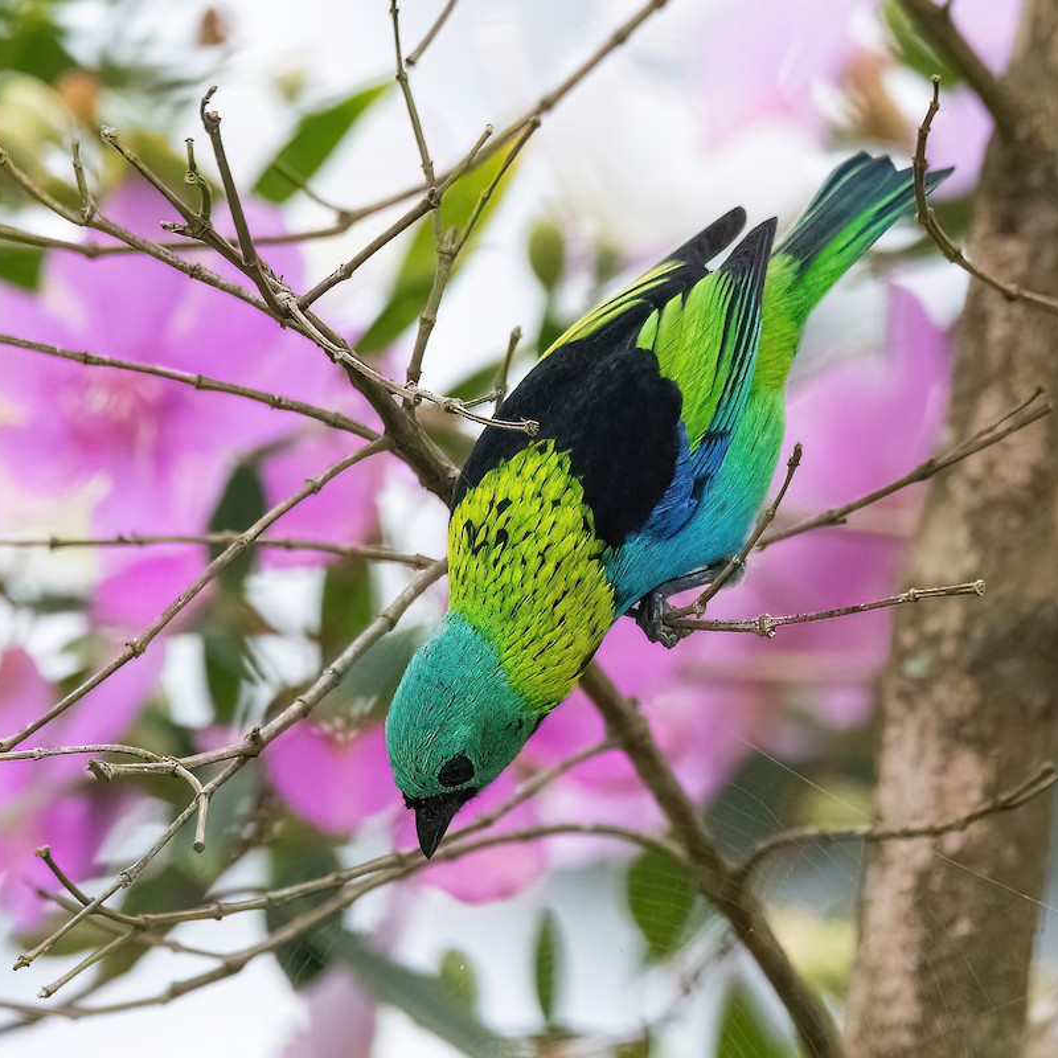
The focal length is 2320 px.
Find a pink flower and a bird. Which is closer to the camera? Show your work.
Pink flower: pixel (128, 411), depth ≈ 47.7 cm
Bird: pixel (619, 482), depth ≈ 35.5 cm
Depths: 35.5 < 47.7
Closer: bird
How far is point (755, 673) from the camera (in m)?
0.561
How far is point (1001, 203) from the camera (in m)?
0.486
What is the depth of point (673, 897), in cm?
39.6
